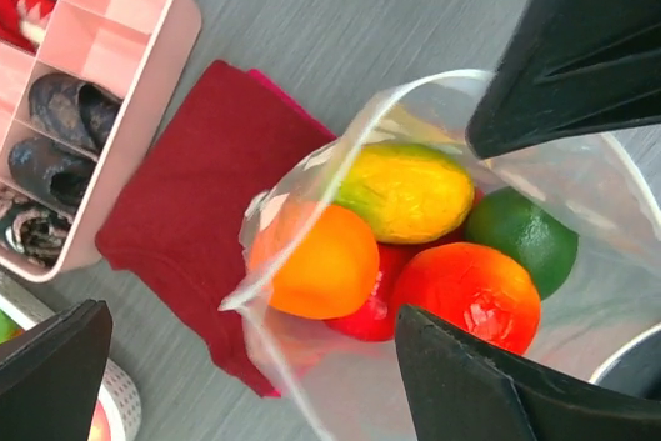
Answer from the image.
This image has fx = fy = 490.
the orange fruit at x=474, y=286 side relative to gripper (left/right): right
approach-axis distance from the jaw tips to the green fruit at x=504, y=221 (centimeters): 11
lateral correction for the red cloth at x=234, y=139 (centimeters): left: 2
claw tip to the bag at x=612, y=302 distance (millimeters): 385
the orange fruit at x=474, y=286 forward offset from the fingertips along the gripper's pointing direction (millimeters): 66
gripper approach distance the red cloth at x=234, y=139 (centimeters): 27
